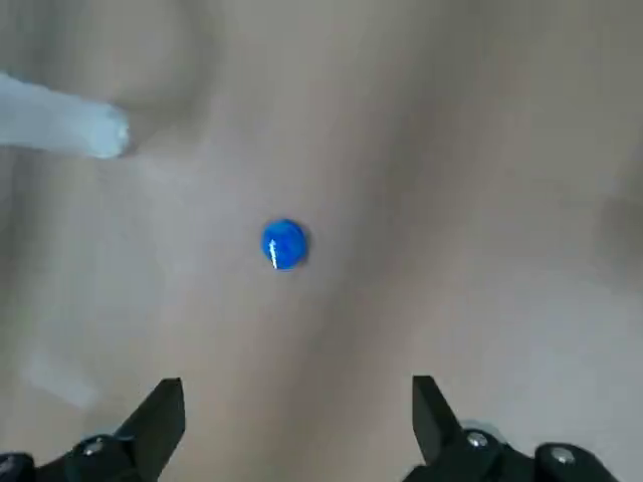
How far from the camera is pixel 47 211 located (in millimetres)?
681

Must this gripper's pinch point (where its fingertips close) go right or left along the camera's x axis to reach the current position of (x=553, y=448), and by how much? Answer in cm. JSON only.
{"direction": "right", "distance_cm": 6.3}

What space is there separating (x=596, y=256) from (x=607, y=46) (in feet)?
0.759

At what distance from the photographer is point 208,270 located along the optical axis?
588 mm

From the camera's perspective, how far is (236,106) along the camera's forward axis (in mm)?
553

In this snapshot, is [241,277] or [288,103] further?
[241,277]

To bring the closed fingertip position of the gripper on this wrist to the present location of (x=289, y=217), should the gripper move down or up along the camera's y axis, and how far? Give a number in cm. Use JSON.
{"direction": "up", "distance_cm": 9.0}

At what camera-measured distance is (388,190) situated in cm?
50.3

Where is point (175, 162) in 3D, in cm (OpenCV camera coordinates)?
(-22.5, -12.3, 59.0)

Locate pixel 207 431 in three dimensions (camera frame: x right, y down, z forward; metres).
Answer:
(-0.184, 0.301, 0.617)

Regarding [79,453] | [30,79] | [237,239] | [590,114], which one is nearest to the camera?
[79,453]

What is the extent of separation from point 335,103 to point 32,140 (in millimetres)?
384

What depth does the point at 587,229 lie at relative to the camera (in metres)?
0.442

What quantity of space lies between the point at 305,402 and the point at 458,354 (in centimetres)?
22.7

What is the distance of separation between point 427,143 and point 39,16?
2.213 feet

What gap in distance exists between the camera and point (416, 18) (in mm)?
476

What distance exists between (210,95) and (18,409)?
703 mm

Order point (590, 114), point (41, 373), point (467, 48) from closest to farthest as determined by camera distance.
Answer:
1. point (590, 114)
2. point (467, 48)
3. point (41, 373)

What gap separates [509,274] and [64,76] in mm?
751

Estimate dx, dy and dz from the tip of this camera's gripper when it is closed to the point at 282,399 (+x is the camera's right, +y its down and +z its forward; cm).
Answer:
(-5.0, 17.6, 41.7)

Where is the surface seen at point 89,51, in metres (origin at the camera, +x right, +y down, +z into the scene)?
(-0.378, -0.311, 0.627)

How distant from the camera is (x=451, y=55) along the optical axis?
46.8 centimetres

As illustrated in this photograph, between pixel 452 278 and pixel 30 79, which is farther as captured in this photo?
pixel 30 79

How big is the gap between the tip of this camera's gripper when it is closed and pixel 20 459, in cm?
9.0

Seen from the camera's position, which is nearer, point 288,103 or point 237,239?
point 288,103

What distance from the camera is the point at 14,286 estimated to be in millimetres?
719

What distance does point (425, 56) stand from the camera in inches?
18.77
